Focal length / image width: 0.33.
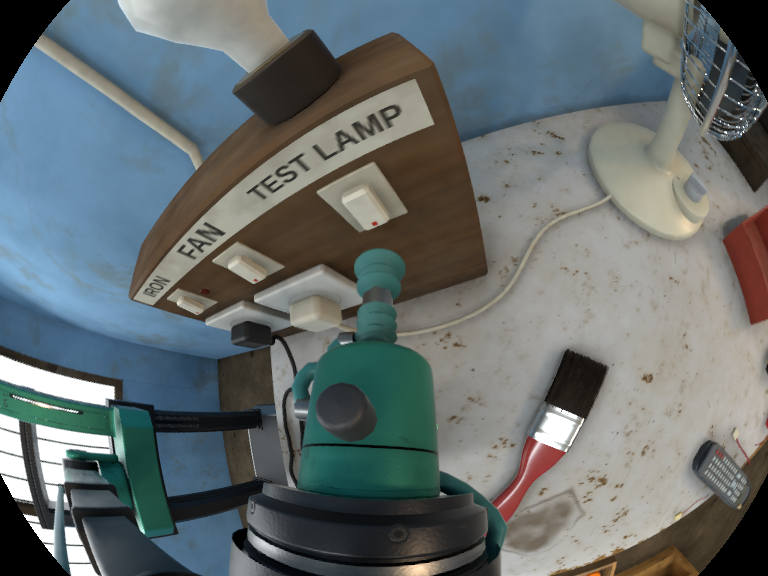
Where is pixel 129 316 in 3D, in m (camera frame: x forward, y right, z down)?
(0.705, -1.083, 0.121)

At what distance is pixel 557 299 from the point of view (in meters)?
0.23

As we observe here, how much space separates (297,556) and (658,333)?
34.5 cm

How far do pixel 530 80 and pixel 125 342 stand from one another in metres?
2.03

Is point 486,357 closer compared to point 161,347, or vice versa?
point 486,357

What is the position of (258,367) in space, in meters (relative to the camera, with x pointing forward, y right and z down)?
(1.391, -0.767, 0.486)

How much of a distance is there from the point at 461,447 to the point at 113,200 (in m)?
0.69

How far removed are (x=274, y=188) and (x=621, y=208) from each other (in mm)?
363

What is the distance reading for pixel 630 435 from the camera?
0.15 m

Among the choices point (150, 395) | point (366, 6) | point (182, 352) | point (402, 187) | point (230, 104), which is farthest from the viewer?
point (182, 352)

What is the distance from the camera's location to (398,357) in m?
0.07

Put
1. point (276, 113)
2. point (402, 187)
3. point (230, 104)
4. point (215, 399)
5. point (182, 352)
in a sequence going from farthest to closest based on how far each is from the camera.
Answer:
1. point (215, 399)
2. point (182, 352)
3. point (230, 104)
4. point (402, 187)
5. point (276, 113)

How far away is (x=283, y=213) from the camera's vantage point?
134mm

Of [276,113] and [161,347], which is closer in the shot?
[276,113]

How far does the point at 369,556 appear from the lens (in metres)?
0.03

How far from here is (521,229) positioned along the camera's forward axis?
0.27m

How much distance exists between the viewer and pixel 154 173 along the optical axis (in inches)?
10.75

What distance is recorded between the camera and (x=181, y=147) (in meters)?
0.24

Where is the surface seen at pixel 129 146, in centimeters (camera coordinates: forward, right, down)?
(20.7, -38.8, -21.5)

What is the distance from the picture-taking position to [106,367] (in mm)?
793

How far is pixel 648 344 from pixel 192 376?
6.824ft

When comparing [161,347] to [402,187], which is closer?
[402,187]

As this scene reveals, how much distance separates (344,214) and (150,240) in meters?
0.20
